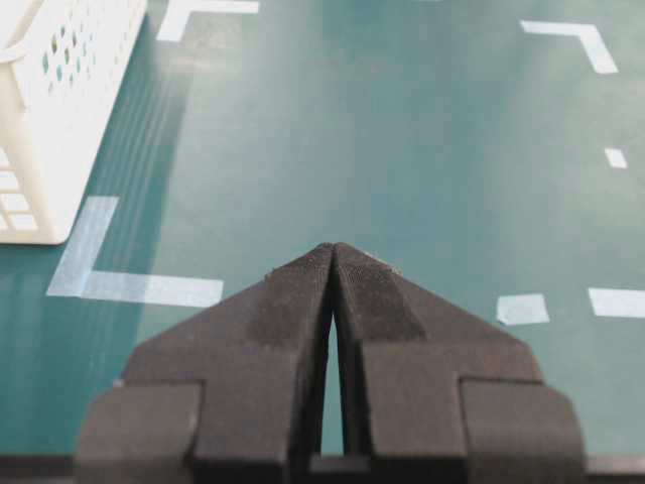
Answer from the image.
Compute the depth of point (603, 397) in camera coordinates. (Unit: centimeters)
30 cm
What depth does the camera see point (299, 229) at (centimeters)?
36 cm
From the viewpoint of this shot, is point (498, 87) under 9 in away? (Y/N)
N
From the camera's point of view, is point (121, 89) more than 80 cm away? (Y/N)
N
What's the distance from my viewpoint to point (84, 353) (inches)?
12 in
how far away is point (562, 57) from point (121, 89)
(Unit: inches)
13 in
